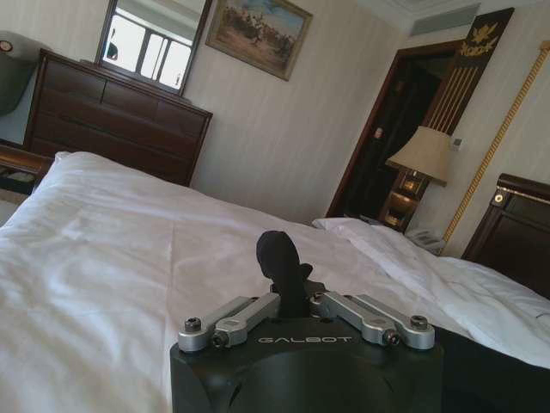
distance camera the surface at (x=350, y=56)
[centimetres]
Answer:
Close to 327.4 centimetres.
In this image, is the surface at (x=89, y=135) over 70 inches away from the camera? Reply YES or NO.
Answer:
YES
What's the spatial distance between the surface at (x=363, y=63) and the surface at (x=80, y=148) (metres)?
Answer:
Estimated: 2.650 metres.
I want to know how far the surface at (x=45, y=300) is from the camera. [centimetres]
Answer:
Around 47.5 centimetres.
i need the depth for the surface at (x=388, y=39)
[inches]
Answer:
The surface at (x=388, y=39) sits about 131.2 inches away.
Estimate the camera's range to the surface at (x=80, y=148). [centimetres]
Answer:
Close to 240.7 centimetres.
